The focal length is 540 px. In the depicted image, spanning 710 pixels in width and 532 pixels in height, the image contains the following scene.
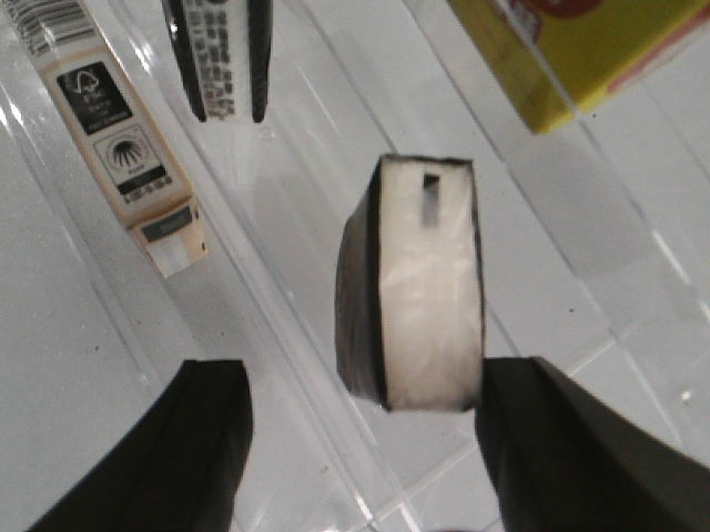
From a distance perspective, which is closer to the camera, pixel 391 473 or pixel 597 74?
pixel 597 74

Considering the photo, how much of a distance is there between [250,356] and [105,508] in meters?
0.18

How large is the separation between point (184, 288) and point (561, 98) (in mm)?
188

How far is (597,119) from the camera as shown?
326 mm

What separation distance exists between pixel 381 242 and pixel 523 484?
2.14 inches

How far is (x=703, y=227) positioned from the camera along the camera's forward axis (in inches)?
12.74

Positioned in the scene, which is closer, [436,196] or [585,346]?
[436,196]

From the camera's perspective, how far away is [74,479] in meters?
0.23

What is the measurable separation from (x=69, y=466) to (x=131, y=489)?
180 mm

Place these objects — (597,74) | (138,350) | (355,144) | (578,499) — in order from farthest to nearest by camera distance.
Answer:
(355,144), (138,350), (597,74), (578,499)

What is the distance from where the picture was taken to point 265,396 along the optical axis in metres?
0.25

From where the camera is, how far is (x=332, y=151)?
28.4 centimetres

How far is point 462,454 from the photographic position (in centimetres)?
26.3

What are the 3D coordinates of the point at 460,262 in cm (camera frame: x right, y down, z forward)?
(2.4, 0.2, 12.0)

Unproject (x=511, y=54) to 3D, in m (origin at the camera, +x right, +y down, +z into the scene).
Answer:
(0.038, -0.047, 0.129)

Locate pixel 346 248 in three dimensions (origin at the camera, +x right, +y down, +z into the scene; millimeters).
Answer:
(-1, -1, 156)

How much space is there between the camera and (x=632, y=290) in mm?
304

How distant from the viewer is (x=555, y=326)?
0.29 meters

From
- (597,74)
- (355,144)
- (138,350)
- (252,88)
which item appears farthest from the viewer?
(355,144)

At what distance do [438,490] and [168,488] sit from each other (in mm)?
206

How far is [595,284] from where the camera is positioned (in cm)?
30.0

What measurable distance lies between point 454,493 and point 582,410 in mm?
190

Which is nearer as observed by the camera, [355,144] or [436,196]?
[436,196]
